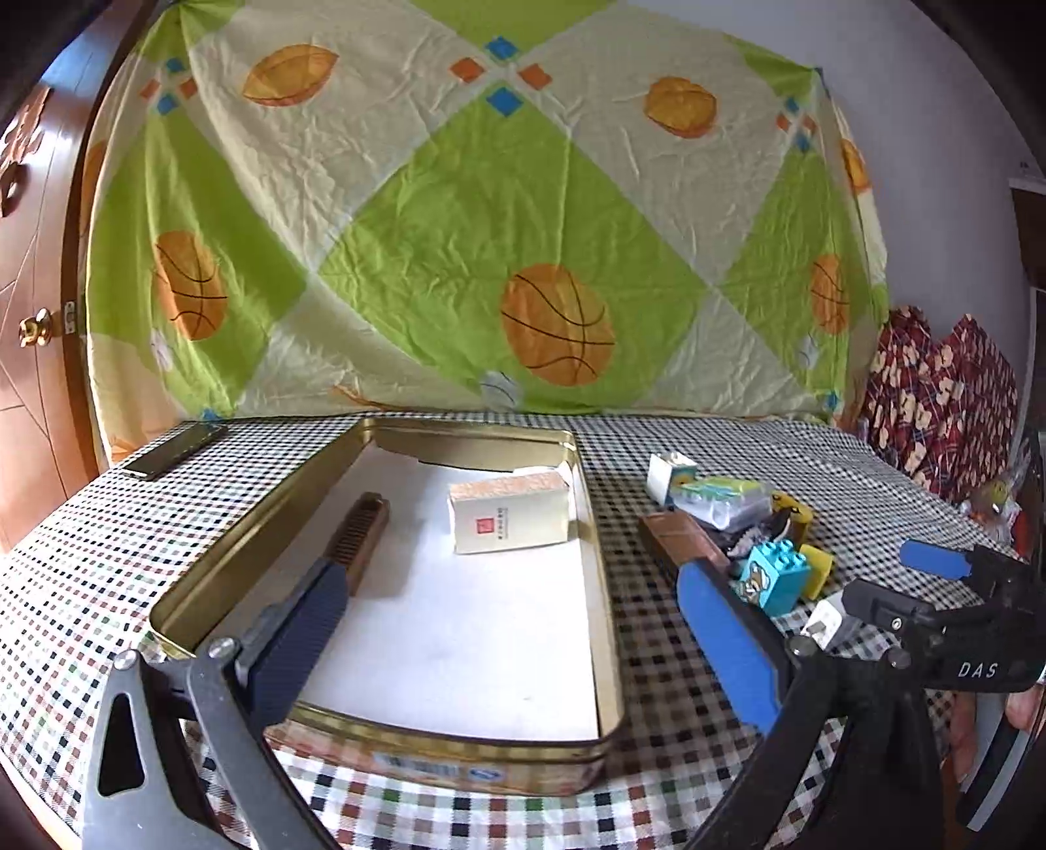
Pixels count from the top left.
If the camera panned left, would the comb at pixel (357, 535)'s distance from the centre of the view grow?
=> no
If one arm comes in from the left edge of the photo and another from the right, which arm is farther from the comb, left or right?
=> right
